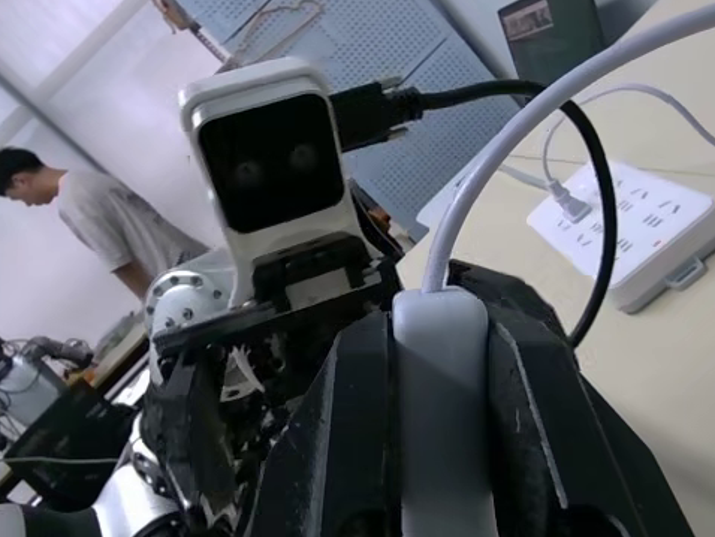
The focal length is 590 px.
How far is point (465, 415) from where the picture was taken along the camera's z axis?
83 mm

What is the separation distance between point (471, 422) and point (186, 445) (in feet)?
0.32

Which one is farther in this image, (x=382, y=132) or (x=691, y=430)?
(x=691, y=430)

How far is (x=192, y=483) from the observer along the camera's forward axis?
0.15m

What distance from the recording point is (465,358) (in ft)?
0.28

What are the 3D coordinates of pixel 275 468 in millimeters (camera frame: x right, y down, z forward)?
(-9, 22, 65)

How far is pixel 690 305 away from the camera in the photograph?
1.107ft

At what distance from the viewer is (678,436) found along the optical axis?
284 mm

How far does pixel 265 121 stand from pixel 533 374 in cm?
12.4

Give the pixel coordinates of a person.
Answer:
(99, 223)

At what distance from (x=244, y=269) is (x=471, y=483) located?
12.6cm

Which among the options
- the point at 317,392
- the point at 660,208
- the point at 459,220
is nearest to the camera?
the point at 317,392

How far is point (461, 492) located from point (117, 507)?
0.32 m

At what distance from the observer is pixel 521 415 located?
2.73 inches

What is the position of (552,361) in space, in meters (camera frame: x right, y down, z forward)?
(0.024, 0.011, 0.071)

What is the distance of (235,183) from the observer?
0.18 m

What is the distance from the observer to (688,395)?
0.970ft

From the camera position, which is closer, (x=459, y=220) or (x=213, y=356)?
(x=459, y=220)
